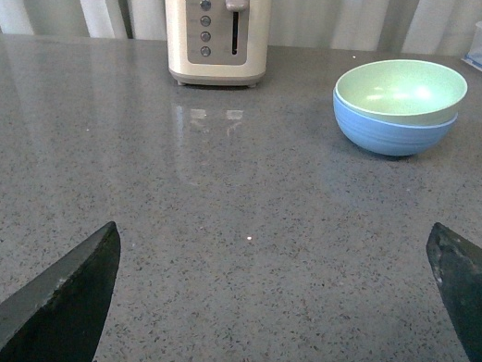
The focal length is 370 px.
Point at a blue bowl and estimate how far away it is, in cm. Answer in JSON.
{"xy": [378, 136], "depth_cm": 38.2}
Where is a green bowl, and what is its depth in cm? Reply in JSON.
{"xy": [397, 92], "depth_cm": 46.5}
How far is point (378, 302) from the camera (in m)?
0.257
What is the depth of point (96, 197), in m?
0.341
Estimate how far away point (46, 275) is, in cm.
7.6
